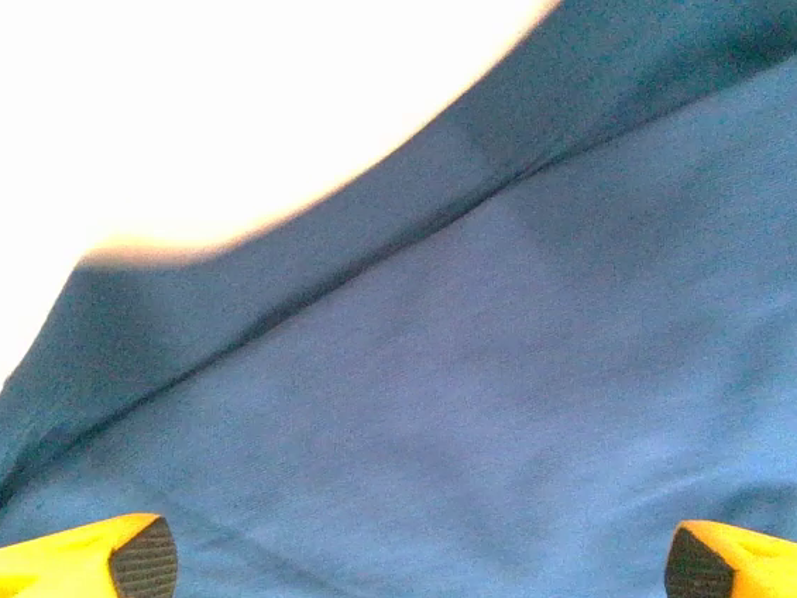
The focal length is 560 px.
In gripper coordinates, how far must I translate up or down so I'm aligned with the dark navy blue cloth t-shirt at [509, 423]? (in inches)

For the arm to point straight at the dark navy blue cloth t-shirt at [509, 423], its up/down shift in the gripper's frame is 0.8 inches down.

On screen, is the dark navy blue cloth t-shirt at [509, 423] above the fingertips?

Yes.

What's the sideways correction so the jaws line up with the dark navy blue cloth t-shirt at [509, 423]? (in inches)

Seen from the wrist camera, the dark navy blue cloth t-shirt at [509, 423] is offset from the fingertips by 1.0 inches right.

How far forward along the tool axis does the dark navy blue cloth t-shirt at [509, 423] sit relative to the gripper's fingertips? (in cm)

Only counting the approach direction, the dark navy blue cloth t-shirt at [509, 423] is forward of the fingertip plane by 6.6 centimetres.

